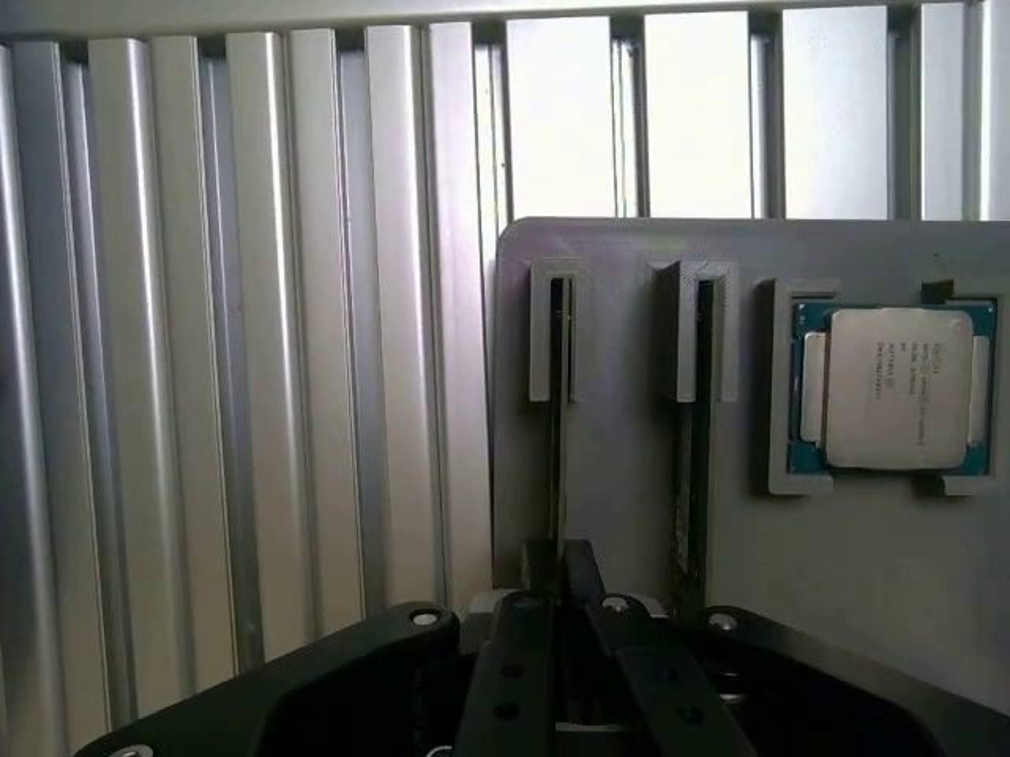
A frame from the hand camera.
<question>How far is the processor chip at x=900, y=361 located from the grey holder block at x=783, y=481 (metres)? Just the number.</question>
<answer>0.043</answer>
<question>check: width of the processor chip < 0.084 m? (Y/N)</question>
<answer>Y</answer>
